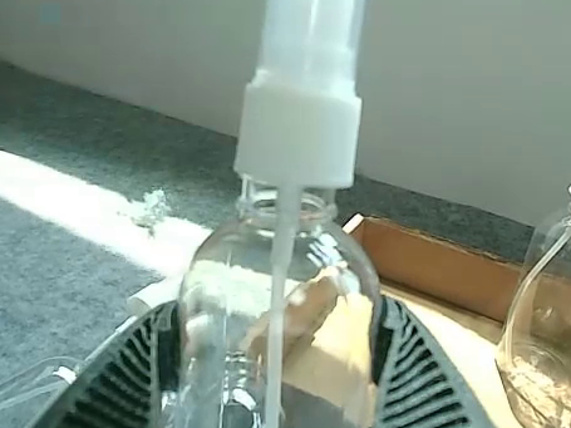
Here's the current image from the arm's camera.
Input: Work out how far the upright bottle located at [275, 331] is from the camera's viewpoint. Use centimeters.
Output: 11.1
Input: How far into the scene is pixel [284, 246], counting from the camera in centimeters?
Output: 11.0
Input: the depth at pixel [152, 235] in centimeters?
Output: 38.9
Input: which is deeper pixel [220, 4] or pixel [266, 52]
Output: pixel [220, 4]
Input: Can you tell if pixel [511, 222] is more than 30 centimetres away from the camera?
Output: Yep
Input: In the actual world, the upright bottle located at [275, 331] is how far from pixel [220, 4] in centimeters?
Output: 44.4
Input: Report the depth value at pixel [122, 108]. Use centimeters.
Output: 58.4
